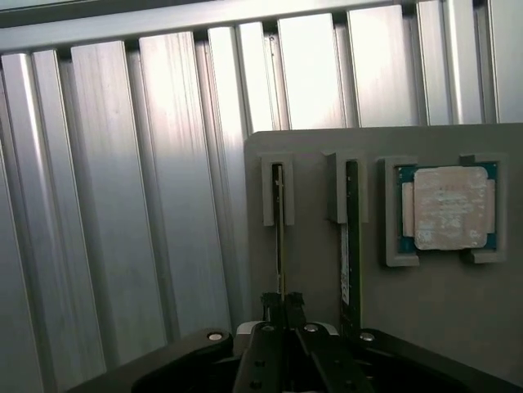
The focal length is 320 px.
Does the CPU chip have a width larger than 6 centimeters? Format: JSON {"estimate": false}
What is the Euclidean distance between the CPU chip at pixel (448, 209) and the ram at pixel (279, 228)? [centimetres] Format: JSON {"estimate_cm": 8.8}
